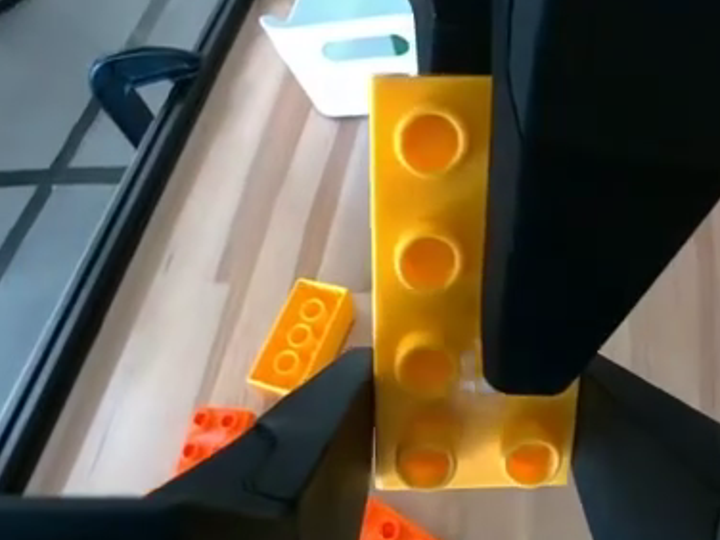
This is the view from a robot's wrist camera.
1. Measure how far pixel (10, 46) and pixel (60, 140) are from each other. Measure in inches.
33.1 inches
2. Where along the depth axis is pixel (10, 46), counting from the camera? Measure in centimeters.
268.9 centimeters
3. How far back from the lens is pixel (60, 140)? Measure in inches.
85.3 inches
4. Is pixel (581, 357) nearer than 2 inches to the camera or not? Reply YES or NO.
NO
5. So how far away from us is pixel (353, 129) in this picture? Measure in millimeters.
441 millimeters
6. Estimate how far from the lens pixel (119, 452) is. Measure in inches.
13.9 inches
